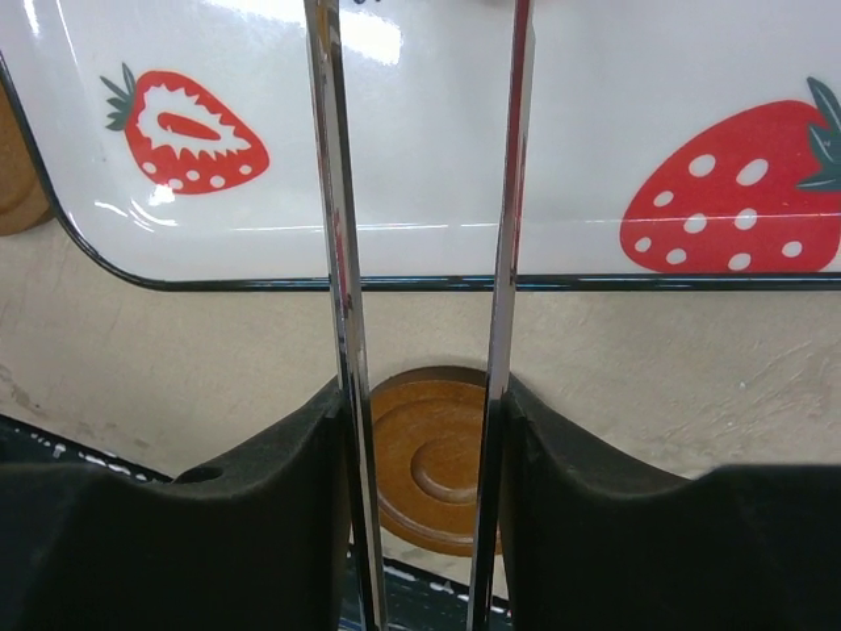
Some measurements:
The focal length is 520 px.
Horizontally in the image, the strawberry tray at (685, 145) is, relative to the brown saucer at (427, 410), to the right.
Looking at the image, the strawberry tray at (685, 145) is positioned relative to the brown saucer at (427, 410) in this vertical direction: up.
